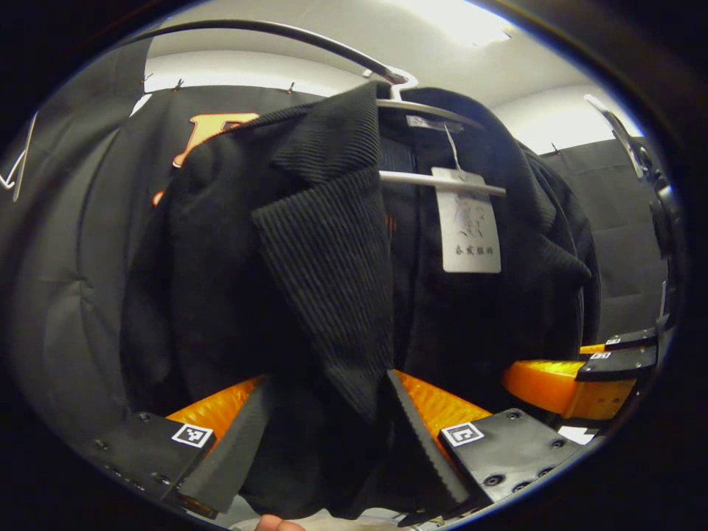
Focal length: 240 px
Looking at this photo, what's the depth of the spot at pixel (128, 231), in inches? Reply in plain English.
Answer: In this image, the depth of the spot at pixel (128, 231) is roughly 18.9 in.
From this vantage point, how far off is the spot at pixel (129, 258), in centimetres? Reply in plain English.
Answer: From the lens, the spot at pixel (129, 258) is about 48.4 cm away.
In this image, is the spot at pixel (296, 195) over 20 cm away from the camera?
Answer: No.
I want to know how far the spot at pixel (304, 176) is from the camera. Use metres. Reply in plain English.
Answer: Along the camera's viewing axis, the spot at pixel (304, 176) is 0.114 m out.
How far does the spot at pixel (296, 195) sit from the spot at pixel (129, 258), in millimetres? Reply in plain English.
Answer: The vector from the spot at pixel (129, 258) to the spot at pixel (296, 195) has a length of 768 mm.
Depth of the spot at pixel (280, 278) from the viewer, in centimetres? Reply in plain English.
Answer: The depth of the spot at pixel (280, 278) is 9.7 cm.
